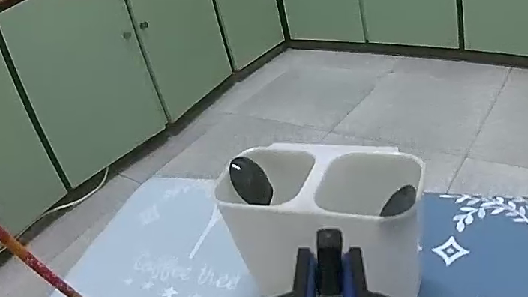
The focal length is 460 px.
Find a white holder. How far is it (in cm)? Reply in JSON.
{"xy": [324, 186], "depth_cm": 32.6}
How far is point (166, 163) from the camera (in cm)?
162.6
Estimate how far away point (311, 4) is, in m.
2.162
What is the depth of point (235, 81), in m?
2.114
